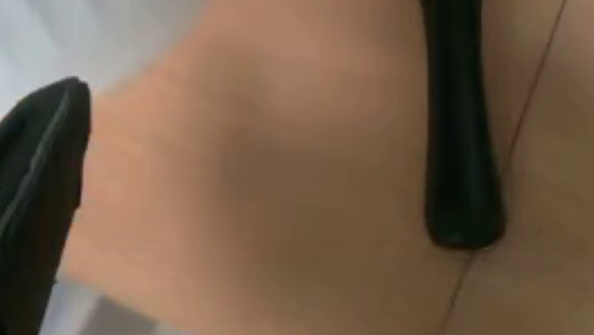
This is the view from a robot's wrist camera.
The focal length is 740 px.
[request] Which one is farther, camera-wise: pixel (x=304, y=82) or pixel (x=480, y=318)?
[reply] Pixel (x=304, y=82).
[request] How much distance separates the camera from pixel (x=464, y=187) (m)?
[reply] Approx. 0.201 m.
[request] Please estimate how far pixel (x=266, y=225) lies from pixel (x=304, y=82). Measure in m.
[reply] Approx. 0.050 m.
[request] In this picture, how far from the camera is pixel (x=482, y=322) (m)?
[reply] Approx. 0.205 m.
[request] Is distance camera to pixel (x=165, y=7) smaller than 0.4 m?
[reply] Yes.
